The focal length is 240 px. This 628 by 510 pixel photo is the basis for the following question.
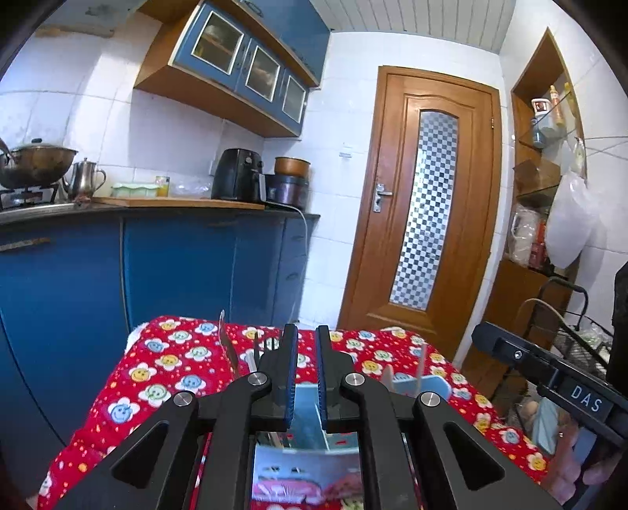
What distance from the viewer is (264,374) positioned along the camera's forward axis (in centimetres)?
8.2

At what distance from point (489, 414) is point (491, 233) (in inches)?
50.95

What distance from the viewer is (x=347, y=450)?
0.118m

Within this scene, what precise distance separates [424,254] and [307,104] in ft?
4.269

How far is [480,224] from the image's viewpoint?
117.9 cm

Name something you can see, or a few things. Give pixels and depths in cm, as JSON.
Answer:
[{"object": "holder", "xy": [422, 386], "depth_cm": 19.7}]

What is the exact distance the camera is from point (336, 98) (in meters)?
1.370

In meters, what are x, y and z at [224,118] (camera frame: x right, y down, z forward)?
(-0.508, -0.906, 1.196)

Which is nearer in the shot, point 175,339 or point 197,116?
point 175,339

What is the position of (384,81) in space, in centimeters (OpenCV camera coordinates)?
(51.6, -127.1, 122.0)

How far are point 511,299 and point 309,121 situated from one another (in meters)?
1.654

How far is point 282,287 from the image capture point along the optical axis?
4.554 feet

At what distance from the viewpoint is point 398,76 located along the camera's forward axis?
117.4 centimetres

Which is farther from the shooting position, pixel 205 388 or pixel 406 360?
pixel 406 360

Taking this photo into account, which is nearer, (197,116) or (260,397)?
(260,397)

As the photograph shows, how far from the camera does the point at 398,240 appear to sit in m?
1.407

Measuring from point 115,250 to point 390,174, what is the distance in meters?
1.425

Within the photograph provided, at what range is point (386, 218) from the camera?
1410 mm
